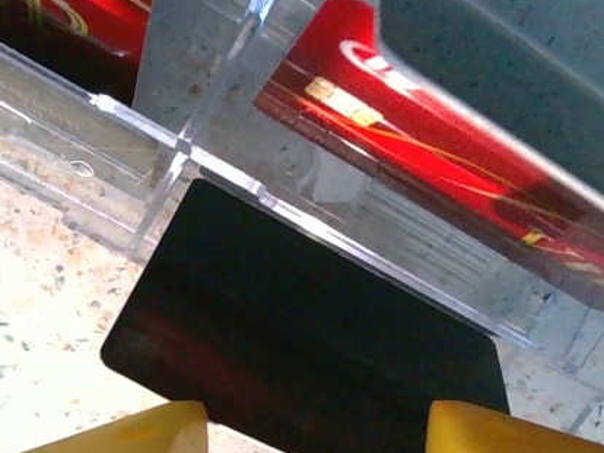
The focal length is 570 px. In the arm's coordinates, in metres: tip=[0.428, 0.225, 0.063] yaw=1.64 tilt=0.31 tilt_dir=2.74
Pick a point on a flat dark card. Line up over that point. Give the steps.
Flat dark card: at (304, 358)
Going straight down, the gripper lands at: (305, 400)
Gap right in the image ≈ 0.001 m
Gap up in the image ≈ 0.005 m
Image right, in the arm's axes = (cos(yaw), sin(yaw)) = (cos(1.64), sin(1.64)) = (-0.069, 0.998)
Image up, in the arm's axes = (-sin(yaw), cos(yaw)) = (-0.998, -0.069)
Move = gap right × image right + gap up × image up = 0.001 × (-0.069, 0.998) + 0.005 × (-0.998, -0.069) = (-0.005, 0.001) m
Target = tip + move = (0.428, 0.225) + (-0.005, 0.001) = (0.423, 0.226) m
Distance to move = √((-0.005)² + 0.001²) = 0.005 m
Lined up before the move (within 0.02 m)? 0.005 < 0.02, so yes
